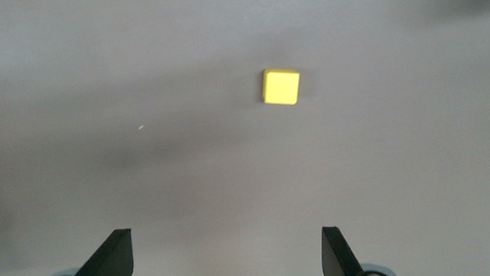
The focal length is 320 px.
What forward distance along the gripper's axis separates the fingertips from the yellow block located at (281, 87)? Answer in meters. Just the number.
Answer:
0.355
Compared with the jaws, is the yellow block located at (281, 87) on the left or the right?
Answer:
right
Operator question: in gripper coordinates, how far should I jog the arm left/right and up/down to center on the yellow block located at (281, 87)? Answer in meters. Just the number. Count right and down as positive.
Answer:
[0.065, -0.064]
